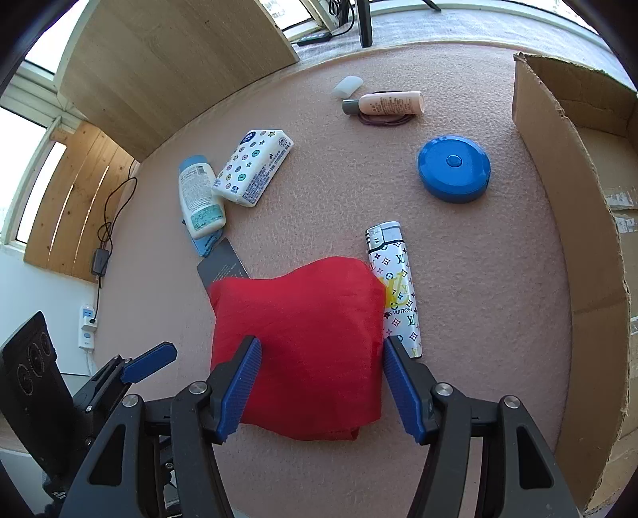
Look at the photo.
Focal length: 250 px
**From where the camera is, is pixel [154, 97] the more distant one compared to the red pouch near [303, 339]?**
Yes.

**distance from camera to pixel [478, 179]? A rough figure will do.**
Pixel [478, 179] sits 12 cm from the camera.

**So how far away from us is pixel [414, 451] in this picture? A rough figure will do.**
The estimated depth of pixel [414, 451] from the camera is 11 cm.

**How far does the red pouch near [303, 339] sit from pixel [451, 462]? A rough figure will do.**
Between pixel [451, 462] and the red pouch near [303, 339], the distance is 8 cm.

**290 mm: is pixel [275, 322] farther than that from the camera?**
No.

